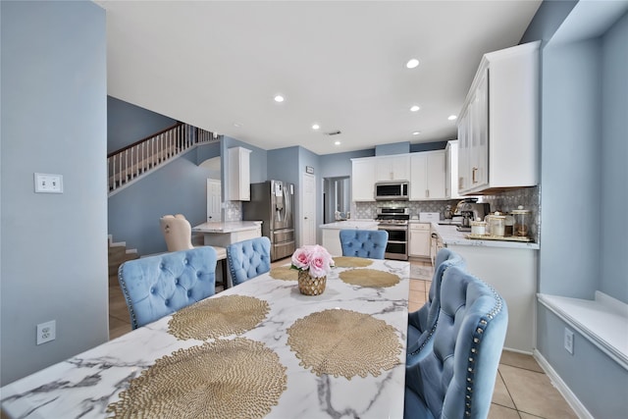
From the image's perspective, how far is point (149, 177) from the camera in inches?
221

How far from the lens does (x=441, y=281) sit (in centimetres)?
106

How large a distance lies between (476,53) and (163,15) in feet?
9.33

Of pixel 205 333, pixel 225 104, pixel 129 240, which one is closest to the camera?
pixel 205 333

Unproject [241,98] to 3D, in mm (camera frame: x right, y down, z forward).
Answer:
(-991, -1524, 3189)

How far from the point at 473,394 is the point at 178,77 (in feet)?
11.4

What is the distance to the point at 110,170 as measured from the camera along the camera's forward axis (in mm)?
5215

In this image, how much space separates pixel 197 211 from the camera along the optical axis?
6.72m

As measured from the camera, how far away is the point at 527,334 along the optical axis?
1862 millimetres

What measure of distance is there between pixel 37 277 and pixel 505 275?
3.30 m

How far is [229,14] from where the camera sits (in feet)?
5.99

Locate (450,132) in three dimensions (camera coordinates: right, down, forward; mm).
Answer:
(2797, -1564, 4742)

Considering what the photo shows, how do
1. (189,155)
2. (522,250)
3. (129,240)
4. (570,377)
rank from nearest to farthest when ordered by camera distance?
(570,377) < (522,250) < (129,240) < (189,155)

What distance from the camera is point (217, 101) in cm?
327

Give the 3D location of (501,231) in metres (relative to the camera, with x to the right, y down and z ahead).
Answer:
(1.72, 0.20, 2.12)

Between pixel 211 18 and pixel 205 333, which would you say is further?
pixel 211 18

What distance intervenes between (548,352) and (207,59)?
3.84 m

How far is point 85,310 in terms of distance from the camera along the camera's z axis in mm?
1598

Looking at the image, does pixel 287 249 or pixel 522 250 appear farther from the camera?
pixel 287 249

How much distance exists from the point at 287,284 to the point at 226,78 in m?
2.54

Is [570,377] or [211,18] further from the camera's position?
[211,18]

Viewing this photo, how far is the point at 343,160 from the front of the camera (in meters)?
6.31

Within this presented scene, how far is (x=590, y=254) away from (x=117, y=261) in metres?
6.49
